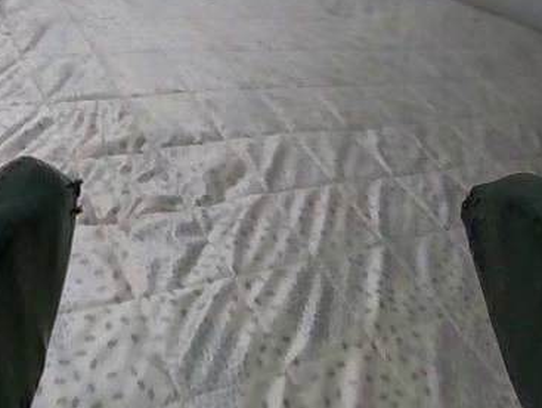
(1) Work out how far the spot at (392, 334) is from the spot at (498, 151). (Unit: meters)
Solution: 0.420
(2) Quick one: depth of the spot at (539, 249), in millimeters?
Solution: 84
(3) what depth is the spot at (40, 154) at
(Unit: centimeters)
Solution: 60.4
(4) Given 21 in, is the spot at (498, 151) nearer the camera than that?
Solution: no
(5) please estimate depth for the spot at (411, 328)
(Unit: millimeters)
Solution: 594
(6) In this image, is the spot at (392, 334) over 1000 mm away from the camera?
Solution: no
